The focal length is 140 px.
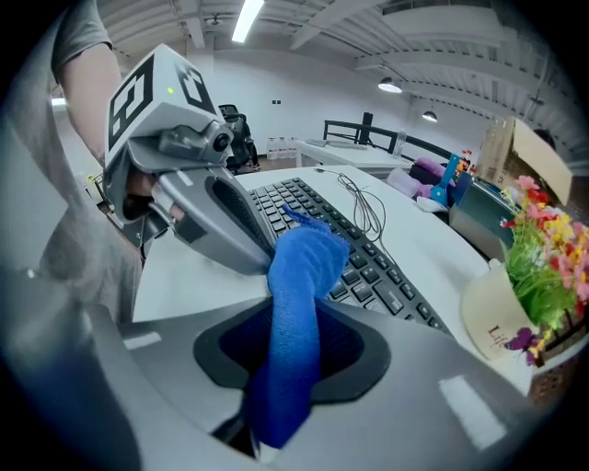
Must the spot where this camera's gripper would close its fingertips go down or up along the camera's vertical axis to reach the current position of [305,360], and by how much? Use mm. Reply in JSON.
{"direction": "down", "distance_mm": 18}

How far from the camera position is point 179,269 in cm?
15.5

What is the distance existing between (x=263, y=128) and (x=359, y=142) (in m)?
2.164

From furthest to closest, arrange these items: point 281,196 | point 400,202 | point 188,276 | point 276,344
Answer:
point 400,202, point 281,196, point 188,276, point 276,344

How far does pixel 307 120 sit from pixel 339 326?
4004 mm

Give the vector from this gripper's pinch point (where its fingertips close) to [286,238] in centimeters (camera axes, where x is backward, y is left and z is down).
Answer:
(-1.4, 0.1, -4.7)

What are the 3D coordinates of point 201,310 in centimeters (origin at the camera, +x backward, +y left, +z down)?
(-12.0, 10.2, 8.5)

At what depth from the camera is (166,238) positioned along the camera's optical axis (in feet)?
0.649

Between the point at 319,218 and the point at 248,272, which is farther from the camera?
the point at 319,218

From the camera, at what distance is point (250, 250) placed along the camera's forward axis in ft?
0.312

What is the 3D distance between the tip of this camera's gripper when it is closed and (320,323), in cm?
3.7

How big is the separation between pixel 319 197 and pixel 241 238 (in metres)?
0.170

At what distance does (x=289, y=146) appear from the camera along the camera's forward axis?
312.0 centimetres

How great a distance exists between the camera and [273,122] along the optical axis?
2.738 m

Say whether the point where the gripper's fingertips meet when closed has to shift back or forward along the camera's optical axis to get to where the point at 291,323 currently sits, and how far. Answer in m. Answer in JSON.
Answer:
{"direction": "back", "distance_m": 0.034}

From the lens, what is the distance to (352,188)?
0.334m

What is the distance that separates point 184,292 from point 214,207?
0.128m

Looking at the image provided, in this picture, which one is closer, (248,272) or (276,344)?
(276,344)

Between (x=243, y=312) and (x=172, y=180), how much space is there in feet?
0.294

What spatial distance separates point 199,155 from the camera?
0.292 feet

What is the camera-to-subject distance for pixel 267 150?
303.5 cm

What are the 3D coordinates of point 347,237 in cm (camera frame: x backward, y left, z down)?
(-16.4, -6.4, 0.8)

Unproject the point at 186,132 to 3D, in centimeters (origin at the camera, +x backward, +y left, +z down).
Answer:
(-7.4, 8.2, -7.4)

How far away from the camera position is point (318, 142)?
824mm

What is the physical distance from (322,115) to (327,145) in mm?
3191

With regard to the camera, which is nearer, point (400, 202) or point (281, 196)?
point (281, 196)

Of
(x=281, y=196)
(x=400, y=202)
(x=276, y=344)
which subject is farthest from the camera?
(x=400, y=202)
